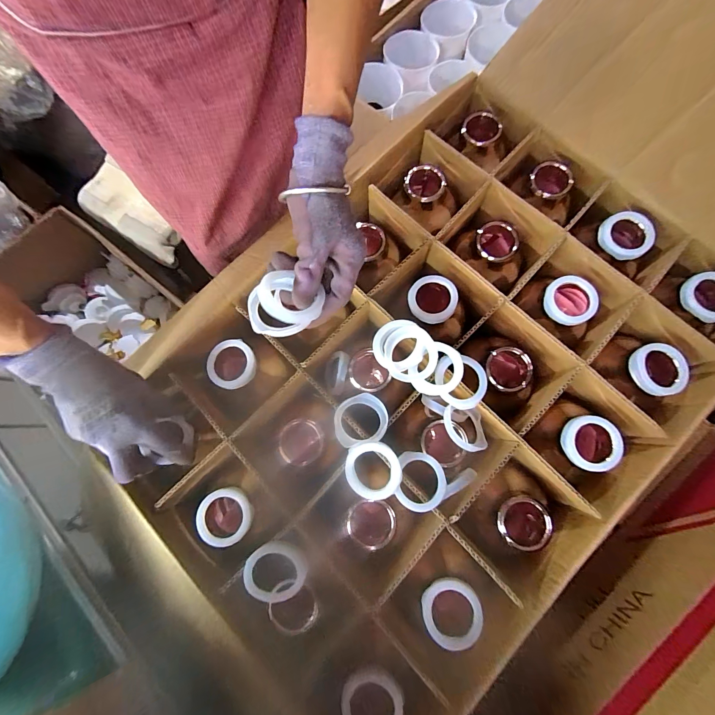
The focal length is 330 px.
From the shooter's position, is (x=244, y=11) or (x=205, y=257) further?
(x=205, y=257)

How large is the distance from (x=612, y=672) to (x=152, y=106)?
2.739 feet

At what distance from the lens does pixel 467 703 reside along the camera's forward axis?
303mm

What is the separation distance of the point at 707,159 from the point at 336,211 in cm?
44.5

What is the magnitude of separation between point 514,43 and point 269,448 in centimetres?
61.8

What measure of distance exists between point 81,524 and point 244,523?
34.2 centimetres

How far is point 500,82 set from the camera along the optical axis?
0.449m

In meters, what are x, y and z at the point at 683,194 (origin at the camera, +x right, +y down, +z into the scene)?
(0.381, -0.190, 0.387)

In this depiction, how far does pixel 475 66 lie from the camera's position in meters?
0.835

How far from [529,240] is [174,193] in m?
0.513

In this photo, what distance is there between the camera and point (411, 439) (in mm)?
404

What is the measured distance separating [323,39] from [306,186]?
0.107 meters

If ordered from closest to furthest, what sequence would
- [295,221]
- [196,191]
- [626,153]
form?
[295,221] → [626,153] → [196,191]

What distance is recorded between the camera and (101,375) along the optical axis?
315 millimetres

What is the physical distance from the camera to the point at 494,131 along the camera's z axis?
1.471 ft

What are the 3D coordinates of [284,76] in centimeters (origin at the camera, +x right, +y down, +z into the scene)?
(-9.8, -37.9, 44.7)

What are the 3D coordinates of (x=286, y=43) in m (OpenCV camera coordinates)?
(-0.092, -0.405, 0.426)

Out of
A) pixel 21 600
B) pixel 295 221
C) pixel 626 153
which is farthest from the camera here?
pixel 626 153

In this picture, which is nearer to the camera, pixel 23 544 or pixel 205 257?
pixel 23 544

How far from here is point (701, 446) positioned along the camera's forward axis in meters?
0.511

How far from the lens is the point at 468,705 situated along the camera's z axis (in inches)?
11.87

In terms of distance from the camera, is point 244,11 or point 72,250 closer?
point 244,11

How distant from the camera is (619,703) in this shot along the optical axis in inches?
13.37
